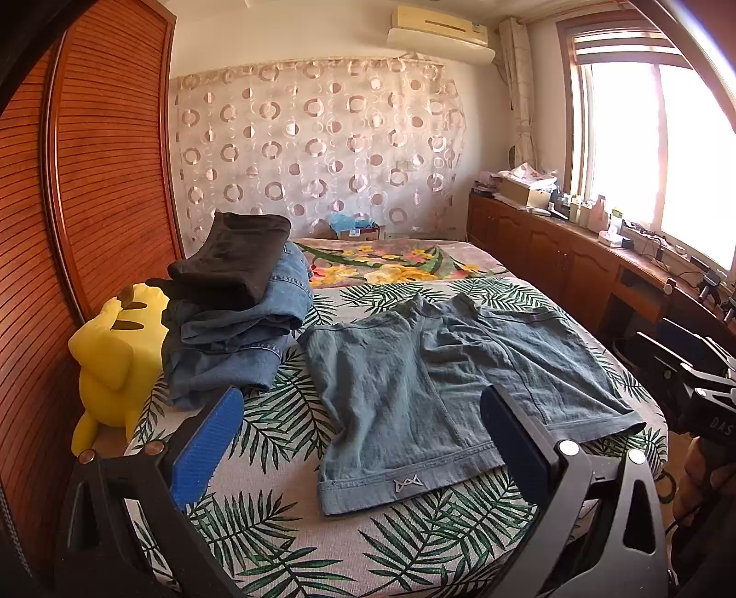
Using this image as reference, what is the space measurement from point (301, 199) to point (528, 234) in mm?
1587

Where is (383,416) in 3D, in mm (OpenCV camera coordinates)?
(21, 101, 258)

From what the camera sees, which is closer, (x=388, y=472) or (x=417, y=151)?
(x=388, y=472)

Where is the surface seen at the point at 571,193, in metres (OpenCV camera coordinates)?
(1.451, -0.804, 1.445)

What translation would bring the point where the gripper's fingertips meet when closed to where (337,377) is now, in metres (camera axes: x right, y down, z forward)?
(-0.025, 0.038, 0.173)

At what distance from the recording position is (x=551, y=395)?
0.870 feet

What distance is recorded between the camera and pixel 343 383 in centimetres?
29.4

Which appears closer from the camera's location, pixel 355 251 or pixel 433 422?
pixel 433 422

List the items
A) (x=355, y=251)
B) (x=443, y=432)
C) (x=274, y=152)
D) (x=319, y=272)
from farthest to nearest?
(x=274, y=152) > (x=355, y=251) > (x=319, y=272) > (x=443, y=432)

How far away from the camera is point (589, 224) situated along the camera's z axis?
1238mm

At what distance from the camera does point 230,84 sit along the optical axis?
1398 mm

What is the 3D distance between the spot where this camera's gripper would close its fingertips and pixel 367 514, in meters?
0.134

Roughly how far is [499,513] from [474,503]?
0.079 feet

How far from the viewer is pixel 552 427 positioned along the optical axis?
225 mm

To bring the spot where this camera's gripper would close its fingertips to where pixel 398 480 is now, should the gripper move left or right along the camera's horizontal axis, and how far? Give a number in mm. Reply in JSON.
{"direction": "right", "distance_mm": 30}

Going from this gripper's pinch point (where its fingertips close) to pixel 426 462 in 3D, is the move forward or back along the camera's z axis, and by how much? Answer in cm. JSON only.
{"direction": "forward", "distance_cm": 8.2}

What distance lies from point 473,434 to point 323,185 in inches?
79.27

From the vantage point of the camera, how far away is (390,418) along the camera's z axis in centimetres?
25.6

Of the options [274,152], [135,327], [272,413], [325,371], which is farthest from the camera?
[274,152]

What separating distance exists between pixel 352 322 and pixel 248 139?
1911 mm

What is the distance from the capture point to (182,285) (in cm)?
26.9

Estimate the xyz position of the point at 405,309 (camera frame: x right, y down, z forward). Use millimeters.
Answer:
(67, -1, 428)

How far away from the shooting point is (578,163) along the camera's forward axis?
134.3 centimetres

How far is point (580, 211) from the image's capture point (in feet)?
4.276

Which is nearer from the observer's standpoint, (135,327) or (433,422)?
(433,422)

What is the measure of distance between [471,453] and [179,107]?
8.116ft

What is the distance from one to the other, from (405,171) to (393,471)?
2114 mm
